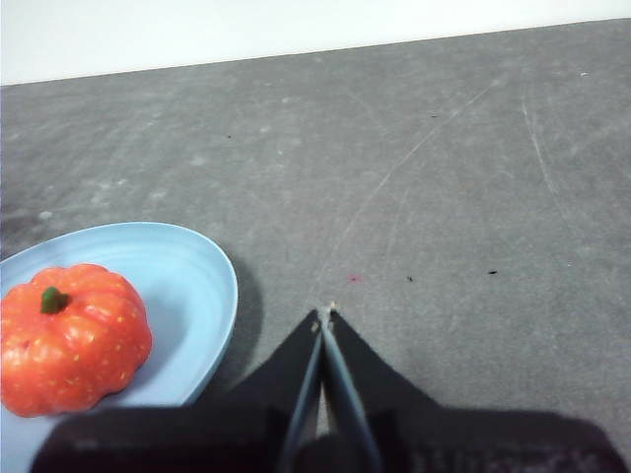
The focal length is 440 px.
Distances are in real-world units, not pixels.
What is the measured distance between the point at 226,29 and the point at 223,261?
528 mm

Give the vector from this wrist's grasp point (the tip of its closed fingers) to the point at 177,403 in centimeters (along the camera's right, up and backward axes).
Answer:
(-7.4, -5.9, -9.3)

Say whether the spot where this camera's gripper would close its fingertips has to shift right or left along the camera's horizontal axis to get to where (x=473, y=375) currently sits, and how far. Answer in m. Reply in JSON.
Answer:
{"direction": "right", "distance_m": 0.078}

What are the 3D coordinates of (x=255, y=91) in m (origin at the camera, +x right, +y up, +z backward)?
(-0.090, 0.193, -0.596)

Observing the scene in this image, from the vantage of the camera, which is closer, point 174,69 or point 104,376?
point 104,376

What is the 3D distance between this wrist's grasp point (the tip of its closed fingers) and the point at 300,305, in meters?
0.152

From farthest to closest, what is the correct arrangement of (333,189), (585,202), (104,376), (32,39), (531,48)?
1. (32,39)
2. (531,48)
3. (333,189)
4. (585,202)
5. (104,376)

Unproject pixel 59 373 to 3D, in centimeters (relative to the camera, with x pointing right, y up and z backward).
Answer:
(-12.2, -6.4, -20.7)

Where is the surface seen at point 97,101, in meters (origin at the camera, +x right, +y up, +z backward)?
(-0.318, 0.188, -0.629)

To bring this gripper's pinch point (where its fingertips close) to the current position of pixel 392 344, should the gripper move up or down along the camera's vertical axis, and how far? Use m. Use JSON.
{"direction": "down", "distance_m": 0.036}

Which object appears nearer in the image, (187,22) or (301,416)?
(301,416)

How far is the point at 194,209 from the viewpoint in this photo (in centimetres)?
38.4

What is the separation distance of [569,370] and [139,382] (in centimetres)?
22.9

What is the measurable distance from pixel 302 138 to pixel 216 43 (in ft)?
1.121

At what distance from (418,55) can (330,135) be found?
259 mm

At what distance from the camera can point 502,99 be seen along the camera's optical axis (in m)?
0.487

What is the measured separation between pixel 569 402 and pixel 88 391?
232 mm

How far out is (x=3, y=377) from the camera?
0.202m

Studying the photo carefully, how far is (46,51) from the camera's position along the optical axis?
0.716 m

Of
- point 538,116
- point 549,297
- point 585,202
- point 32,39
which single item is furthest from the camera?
point 32,39

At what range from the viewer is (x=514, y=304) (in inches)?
10.40

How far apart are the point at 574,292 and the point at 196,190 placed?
310mm

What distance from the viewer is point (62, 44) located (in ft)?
2.324

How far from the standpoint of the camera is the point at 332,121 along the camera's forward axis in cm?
49.2

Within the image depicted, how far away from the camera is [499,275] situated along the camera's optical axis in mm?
284

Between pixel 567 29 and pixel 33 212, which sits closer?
pixel 33 212

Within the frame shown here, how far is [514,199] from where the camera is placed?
0.342 meters
